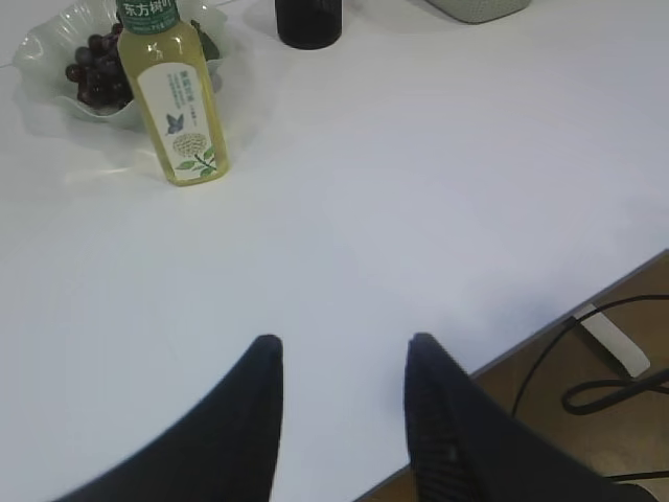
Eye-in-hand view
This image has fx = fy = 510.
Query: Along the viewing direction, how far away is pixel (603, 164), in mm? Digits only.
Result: 495
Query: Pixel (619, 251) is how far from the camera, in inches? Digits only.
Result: 17.0
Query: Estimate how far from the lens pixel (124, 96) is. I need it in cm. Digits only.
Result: 53.4
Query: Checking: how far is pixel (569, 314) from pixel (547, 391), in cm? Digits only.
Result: 85.8
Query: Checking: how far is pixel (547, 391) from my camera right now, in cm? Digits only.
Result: 115.6
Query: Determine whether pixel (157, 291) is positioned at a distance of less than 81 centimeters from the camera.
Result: Yes
